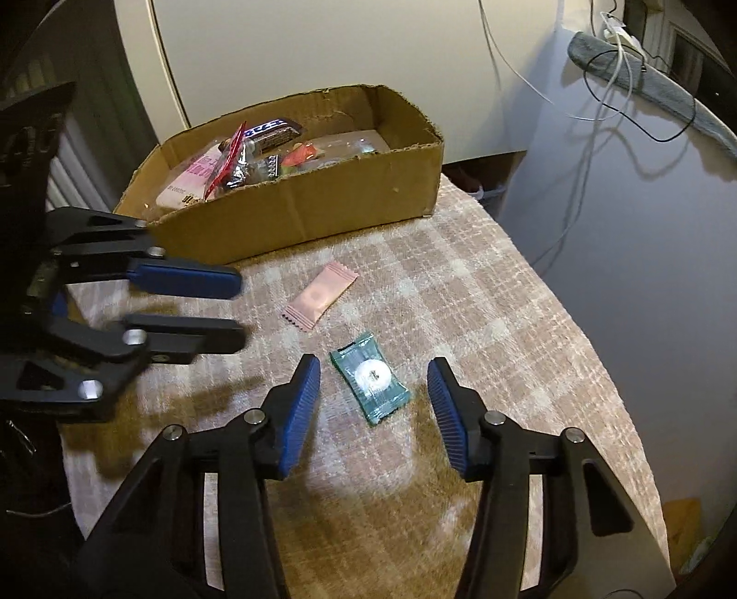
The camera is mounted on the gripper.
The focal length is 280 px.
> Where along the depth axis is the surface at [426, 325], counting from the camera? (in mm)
Estimated at 162 mm.
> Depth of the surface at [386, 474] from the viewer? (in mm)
Maybe 118 mm.
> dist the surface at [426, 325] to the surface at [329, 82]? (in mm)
My estimate is 327 mm.
